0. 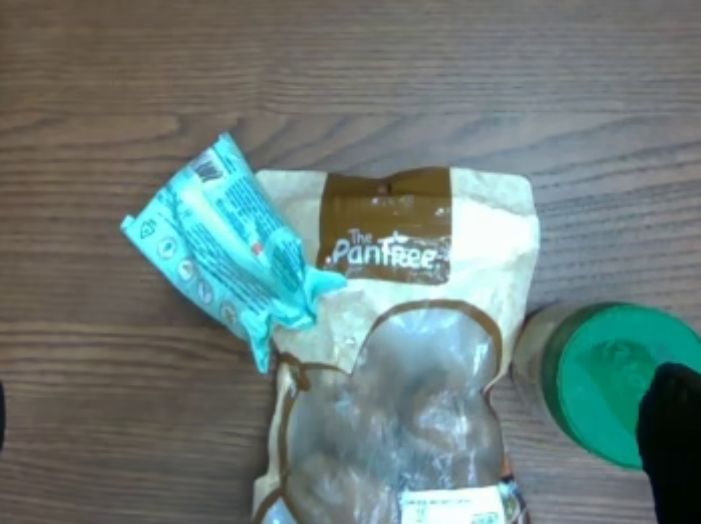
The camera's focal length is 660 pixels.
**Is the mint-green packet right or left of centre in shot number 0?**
left

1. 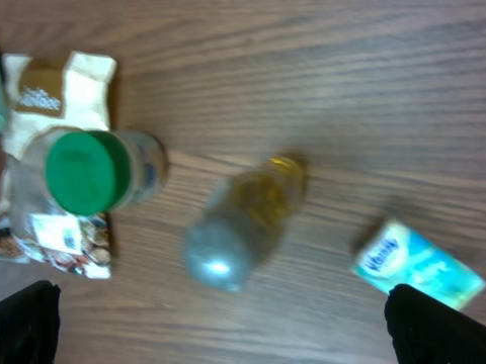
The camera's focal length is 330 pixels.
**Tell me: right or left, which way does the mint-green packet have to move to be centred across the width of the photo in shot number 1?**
left

